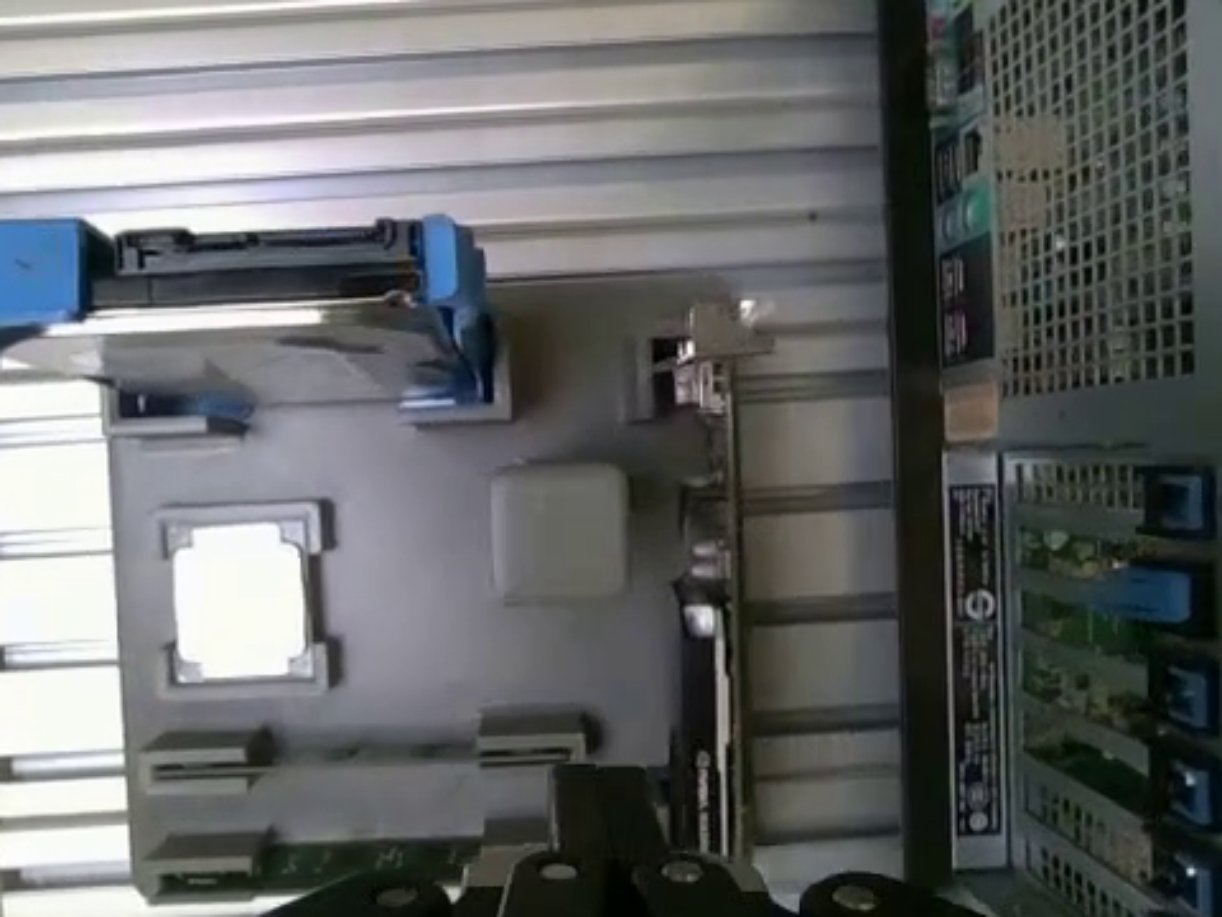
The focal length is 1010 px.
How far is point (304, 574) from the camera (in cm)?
33.2
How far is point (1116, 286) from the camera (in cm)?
23.4
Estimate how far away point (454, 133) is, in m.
0.353
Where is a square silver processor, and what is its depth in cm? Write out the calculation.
Position in the image: (238, 559)
Opposite edges: (241, 505), (249, 683)
Size in the image = √((249 − 241)² + (683 − 505)²) = 178 px
True size ≈ 5.9 cm
Distance from the camera = focal length × true size / size in the image = 1010 × 5.9 / 178 = 33.5 cm
